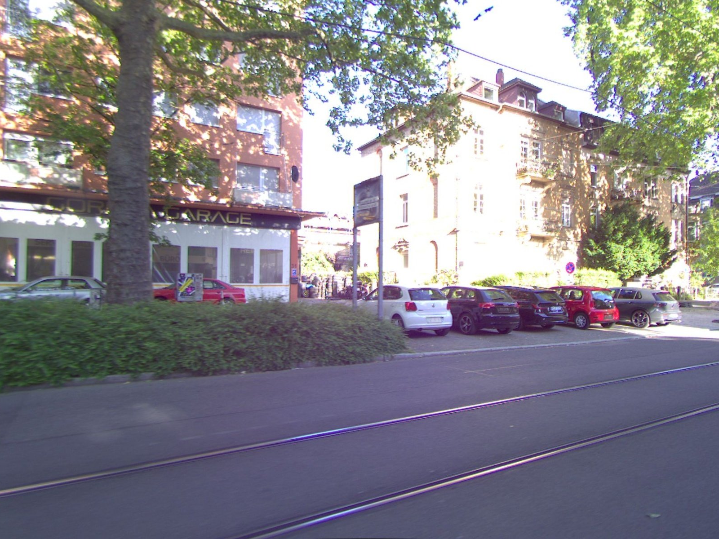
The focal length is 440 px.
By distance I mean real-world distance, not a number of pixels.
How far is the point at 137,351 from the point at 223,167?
51.0 ft

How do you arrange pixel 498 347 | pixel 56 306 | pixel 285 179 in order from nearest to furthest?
pixel 56 306 < pixel 498 347 < pixel 285 179

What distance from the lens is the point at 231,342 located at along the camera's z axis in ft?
26.4

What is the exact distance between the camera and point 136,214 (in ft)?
28.9

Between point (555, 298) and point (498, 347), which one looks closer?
point (498, 347)

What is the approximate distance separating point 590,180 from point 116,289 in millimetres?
38772

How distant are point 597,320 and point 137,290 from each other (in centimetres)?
1560

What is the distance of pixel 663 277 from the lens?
4102 cm

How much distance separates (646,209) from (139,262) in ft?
143

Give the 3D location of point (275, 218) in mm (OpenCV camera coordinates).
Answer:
(-4264, -2493, 22658)

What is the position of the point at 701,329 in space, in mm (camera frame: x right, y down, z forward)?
(11193, 1905, 14158)

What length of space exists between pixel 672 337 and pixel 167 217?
64.8ft

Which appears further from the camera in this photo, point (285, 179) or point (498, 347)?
point (285, 179)

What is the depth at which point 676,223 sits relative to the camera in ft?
140

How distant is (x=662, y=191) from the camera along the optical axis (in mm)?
41115

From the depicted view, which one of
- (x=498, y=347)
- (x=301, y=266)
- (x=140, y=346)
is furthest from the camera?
(x=301, y=266)

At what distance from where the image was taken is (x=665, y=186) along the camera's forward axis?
41505 millimetres

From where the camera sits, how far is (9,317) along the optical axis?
277 inches

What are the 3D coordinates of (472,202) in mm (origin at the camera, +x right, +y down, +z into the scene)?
(8531, -4857, 33114)

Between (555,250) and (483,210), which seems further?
(555,250)

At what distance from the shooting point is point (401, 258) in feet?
115

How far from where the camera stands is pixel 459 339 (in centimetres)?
1148

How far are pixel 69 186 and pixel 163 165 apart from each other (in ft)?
17.3
